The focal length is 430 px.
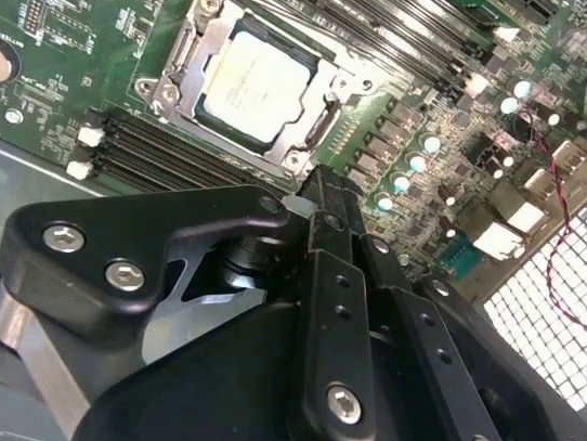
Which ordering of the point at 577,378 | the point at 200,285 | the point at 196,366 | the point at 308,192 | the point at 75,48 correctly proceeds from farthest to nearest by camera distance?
the point at 75,48, the point at 577,378, the point at 308,192, the point at 200,285, the point at 196,366

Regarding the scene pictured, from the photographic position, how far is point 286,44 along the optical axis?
0.196m

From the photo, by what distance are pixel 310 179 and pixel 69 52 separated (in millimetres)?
136

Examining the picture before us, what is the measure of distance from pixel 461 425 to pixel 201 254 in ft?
0.198

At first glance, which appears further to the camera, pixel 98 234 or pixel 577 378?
pixel 577 378

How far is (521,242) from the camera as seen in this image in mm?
226

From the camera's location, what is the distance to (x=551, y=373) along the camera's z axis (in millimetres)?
186

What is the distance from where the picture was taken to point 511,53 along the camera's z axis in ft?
0.664

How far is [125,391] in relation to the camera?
0.058 metres

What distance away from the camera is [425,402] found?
2.88 inches

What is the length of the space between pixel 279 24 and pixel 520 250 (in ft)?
0.553

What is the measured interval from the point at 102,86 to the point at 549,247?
237mm

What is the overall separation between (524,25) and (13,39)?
0.779ft

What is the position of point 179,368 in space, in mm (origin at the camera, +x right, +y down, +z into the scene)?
(-17, 22, 64)

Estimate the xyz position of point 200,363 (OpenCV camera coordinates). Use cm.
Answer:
(-1.4, 2.2, 6.7)

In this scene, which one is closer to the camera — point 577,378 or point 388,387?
point 388,387

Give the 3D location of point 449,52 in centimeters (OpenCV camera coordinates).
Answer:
(7.4, -7.9, 20.0)

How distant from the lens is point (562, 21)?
195 millimetres

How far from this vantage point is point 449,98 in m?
0.206

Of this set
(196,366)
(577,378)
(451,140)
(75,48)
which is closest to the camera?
(196,366)

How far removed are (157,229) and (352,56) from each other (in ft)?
0.494

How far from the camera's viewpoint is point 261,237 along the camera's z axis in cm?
10.6

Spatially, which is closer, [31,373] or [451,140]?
[31,373]
